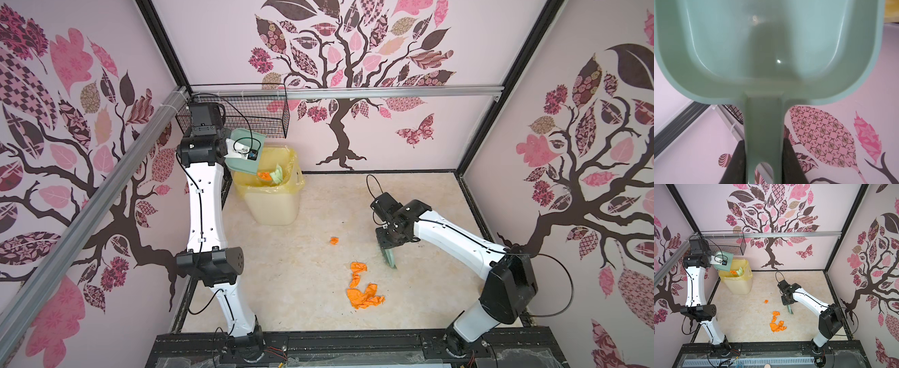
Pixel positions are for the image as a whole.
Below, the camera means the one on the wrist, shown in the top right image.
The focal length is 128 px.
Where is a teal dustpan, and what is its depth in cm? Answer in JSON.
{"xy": [764, 24], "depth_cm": 10.9}
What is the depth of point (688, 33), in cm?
10.5
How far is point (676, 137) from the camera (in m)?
0.352
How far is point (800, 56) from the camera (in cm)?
11.1
